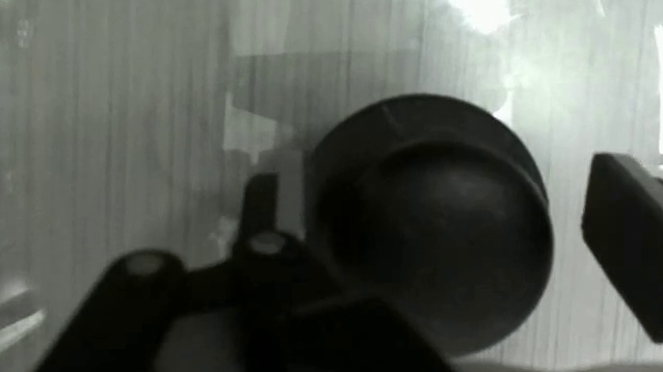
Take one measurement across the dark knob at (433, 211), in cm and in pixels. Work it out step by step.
Actual size ≈ 5.8 cm
Edges: (326, 139), (545, 287)
Apparent size = √((545 - 326)² + (287 - 139)²) = 264 px
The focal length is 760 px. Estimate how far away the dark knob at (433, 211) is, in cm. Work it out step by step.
Distance from the camera = focal length · actual size / apparent size = 760 · 5.8 / 264 = 16.7 cm
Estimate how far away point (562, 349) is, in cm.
21.8
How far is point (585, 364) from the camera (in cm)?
21.8
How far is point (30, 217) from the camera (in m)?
0.21
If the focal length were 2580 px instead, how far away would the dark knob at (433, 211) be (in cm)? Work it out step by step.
Distance from the camera = focal length · actual size / apparent size = 2580 · 5.8 / 264 = 56.7 cm
